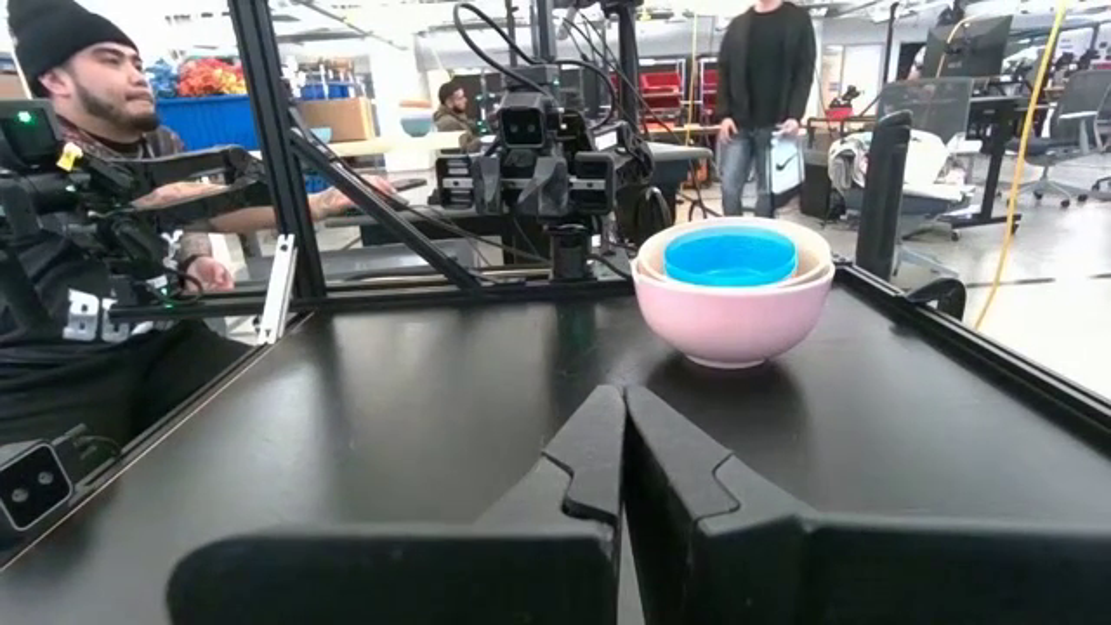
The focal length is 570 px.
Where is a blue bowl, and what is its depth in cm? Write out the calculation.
Location: (729, 259)
Opposite edges: (663, 256), (797, 256)
Size in pixels = 797 - 663 = 134 px
True size ≈ 12.6 cm
Depth = focal length · true size / size in pixels = 570 · 12.6 / 134 = 53.6 cm
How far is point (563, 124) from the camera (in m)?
0.592
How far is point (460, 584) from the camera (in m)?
0.035
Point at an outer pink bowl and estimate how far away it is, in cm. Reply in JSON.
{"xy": [729, 313], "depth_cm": 45.7}
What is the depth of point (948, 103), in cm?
307.8
